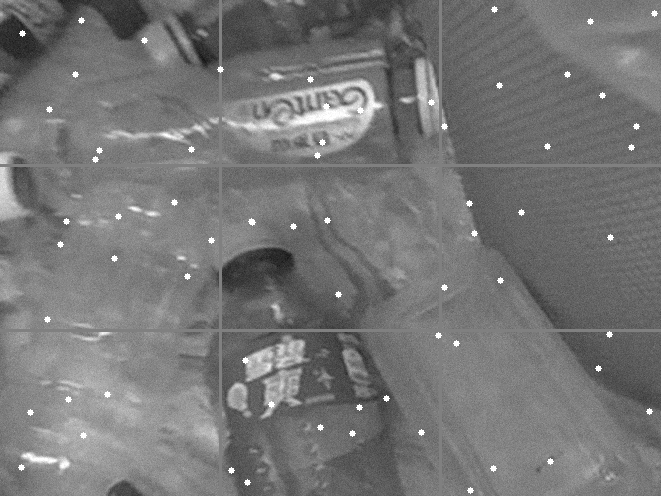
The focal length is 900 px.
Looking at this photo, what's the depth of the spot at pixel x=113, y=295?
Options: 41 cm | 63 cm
41 cm
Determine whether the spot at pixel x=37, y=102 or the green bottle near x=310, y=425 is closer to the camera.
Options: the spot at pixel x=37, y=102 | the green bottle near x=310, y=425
the green bottle near x=310, y=425
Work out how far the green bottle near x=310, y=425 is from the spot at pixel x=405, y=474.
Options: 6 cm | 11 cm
6 cm
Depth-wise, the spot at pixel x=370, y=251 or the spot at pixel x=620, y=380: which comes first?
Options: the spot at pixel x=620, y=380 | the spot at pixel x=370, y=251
the spot at pixel x=620, y=380
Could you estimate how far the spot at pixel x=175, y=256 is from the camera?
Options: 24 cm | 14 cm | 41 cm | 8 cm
41 cm
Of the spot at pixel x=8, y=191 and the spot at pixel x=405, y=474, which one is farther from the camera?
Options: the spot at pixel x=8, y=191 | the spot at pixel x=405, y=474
the spot at pixel x=8, y=191
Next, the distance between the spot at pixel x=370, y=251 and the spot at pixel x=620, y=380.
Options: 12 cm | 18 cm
12 cm
